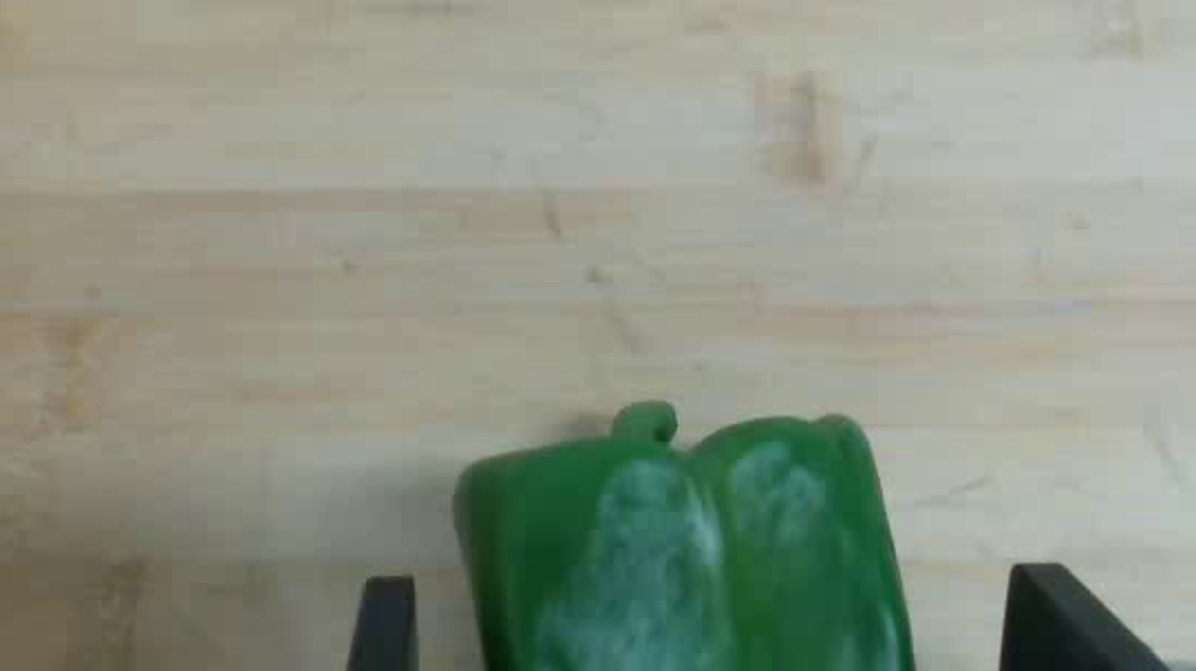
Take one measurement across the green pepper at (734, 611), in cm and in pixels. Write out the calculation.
Physical size ~ 5.9 cm
Edges: (481, 636), (900, 595)
Size in the image = sqrt((900 - 481)**2 + (636 - 595)**2) = 421 px
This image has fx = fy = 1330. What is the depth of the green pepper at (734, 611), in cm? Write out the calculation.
Distance from the camera = focal length * physical size / size in the image = 1330 * 5.9 / 421 = 18.6 cm
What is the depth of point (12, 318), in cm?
25.8
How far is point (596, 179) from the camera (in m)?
0.259
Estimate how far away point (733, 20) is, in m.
0.264
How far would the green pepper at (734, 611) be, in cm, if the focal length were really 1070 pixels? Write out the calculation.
Distance from the camera = focal length * physical size / size in the image = 1070 * 5.9 / 421 = 15.0 cm
